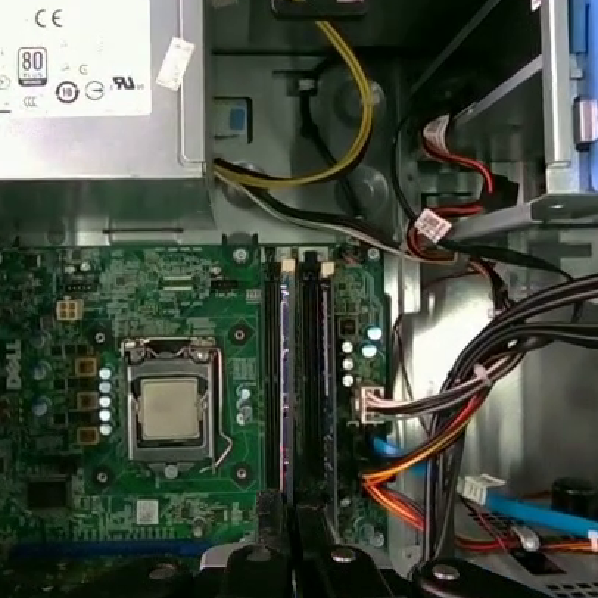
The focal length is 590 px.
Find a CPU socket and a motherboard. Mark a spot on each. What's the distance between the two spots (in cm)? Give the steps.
CPU socket: pixel (173, 373), depth ≈ 31.1 cm
Motherboard: pixel (117, 421), depth ≈ 31.4 cm
Gap in the image plane ≈ 4.1 cm
Depth gap = 31.4 − 31.1 = 0.3 cm
Straight-line distance = √(gap in the image plane² + depth gap²) = √(4.1² + 0.3²) = 4.1 cm
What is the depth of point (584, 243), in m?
0.28
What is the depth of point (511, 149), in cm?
30.3
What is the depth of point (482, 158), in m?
0.32
